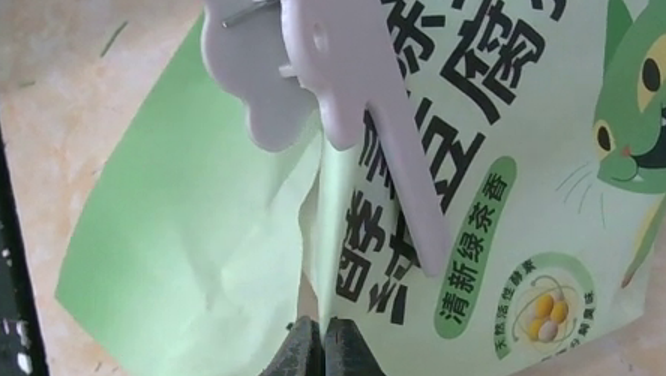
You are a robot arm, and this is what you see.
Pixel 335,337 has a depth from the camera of 13 centimeters.
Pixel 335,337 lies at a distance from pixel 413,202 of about 5 centimeters.
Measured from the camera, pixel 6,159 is 39 centimeters away.
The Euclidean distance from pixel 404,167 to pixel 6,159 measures 31 centimeters.
